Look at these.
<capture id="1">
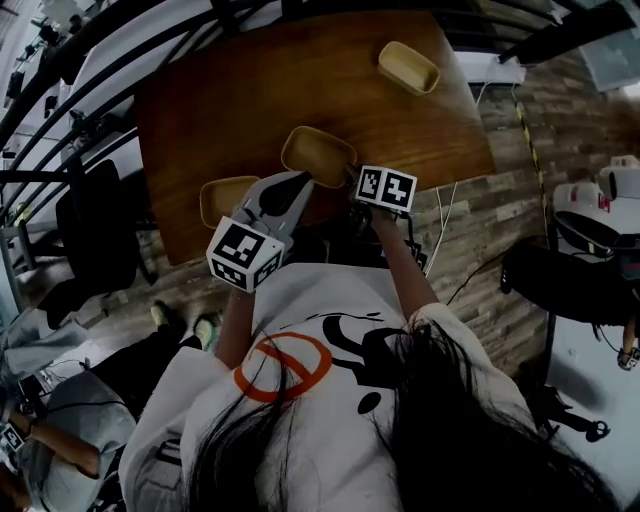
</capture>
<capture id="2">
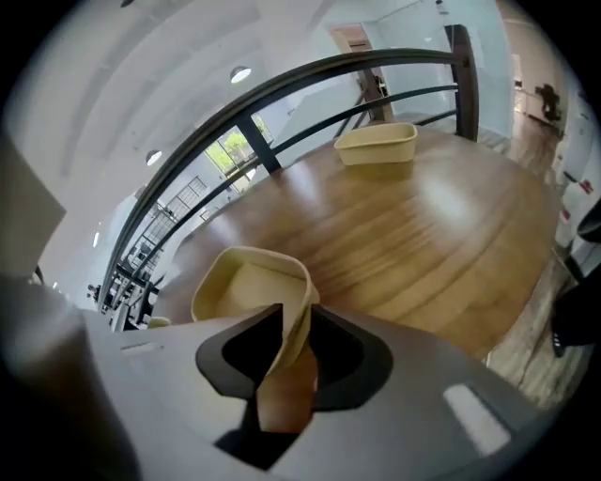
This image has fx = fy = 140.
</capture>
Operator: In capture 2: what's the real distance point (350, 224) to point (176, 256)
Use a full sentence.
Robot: A string stretched from point (350, 224) to point (176, 256) would measure 64.9 centimeters.
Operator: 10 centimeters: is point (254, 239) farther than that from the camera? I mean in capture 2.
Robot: yes
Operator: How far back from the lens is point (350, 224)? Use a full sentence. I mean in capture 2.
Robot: The distance between the camera and point (350, 224) comes out to 18.6 centimeters.
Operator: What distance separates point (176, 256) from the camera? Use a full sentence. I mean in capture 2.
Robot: From where the picture was taken, point (176, 256) is about 47.6 centimeters away.
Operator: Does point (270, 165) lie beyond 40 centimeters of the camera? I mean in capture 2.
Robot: yes
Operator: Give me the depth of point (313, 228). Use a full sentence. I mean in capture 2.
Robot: Point (313, 228) sits 21.5 centimeters from the camera.
